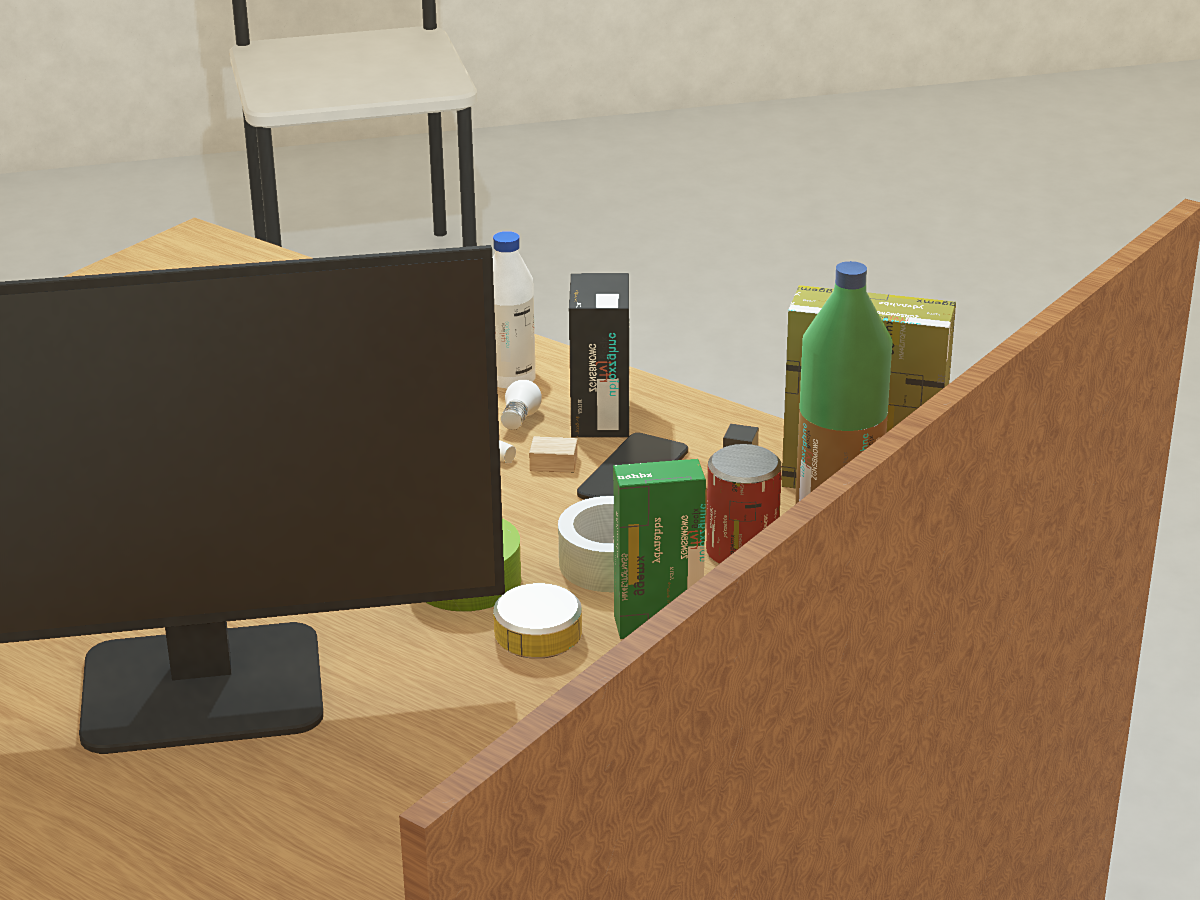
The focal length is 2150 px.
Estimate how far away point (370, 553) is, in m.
1.962
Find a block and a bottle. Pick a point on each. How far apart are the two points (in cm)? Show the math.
Block: at (553, 454), depth ≈ 234.0 cm
Bottle: at (842, 381), depth ≈ 208.6 cm
Offset in the image plane ≈ 29.5 cm
Depth offset = 234.0 - 208.6 = 25.4 cm
Total distance = √(offset in the image plane² + depth offset²) = √(29.5² + 25.4²) = 38.9 cm
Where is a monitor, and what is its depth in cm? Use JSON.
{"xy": [241, 474], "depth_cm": 190.0}
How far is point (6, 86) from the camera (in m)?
4.834
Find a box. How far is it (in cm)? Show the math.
Position in the image: (599, 355)
Opposite edges: (599, 273), (599, 437)
Span in the image = 437 - 273 = 164 px
Actual span ≈ 18.3 cm
Depth = focal length · actual span / span in the image = 2150 · 18.3 / 164 = 239.9 cm
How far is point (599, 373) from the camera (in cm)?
237.5
